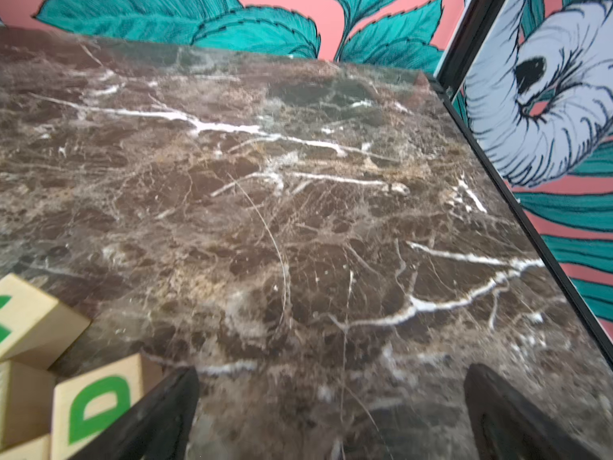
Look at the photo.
How far are the pincers' tips from the light-wood letter block located at [16, 323]?
Something like 13.6 centimetres.

